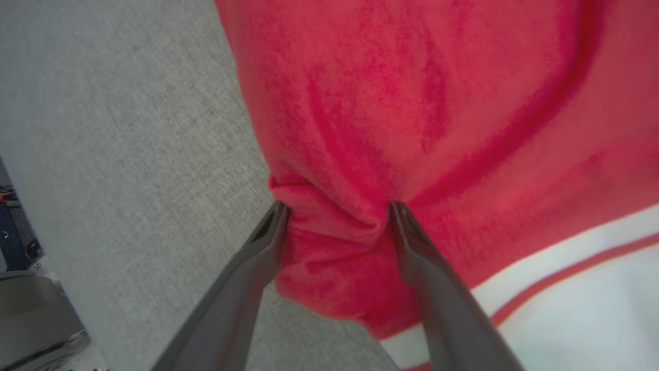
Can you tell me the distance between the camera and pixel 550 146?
88 mm

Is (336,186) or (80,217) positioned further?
(80,217)

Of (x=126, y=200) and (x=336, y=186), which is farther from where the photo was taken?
(x=126, y=200)

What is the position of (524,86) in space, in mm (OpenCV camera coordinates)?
(73, -37, 91)

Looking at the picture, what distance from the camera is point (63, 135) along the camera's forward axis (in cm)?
11.8

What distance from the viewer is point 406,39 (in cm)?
9.3

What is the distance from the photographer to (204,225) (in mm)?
107

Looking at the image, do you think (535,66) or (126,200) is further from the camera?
(126,200)

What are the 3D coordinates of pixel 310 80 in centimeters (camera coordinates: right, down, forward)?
(-0.6, -3.7, 8.9)

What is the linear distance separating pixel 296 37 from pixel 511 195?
96mm

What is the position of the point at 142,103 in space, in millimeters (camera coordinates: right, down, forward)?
(-82, -36, 109)

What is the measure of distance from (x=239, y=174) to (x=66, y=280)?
0.114 metres

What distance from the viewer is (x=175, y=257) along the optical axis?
11.0cm

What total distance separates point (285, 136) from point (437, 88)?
0.193 ft

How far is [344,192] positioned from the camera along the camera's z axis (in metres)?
0.092

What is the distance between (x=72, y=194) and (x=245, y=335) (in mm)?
121

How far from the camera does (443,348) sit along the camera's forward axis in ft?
0.199

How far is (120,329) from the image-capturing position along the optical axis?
0.119 metres

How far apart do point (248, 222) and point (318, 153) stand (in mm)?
42

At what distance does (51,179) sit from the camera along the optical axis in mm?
121

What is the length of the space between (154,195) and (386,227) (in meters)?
0.101
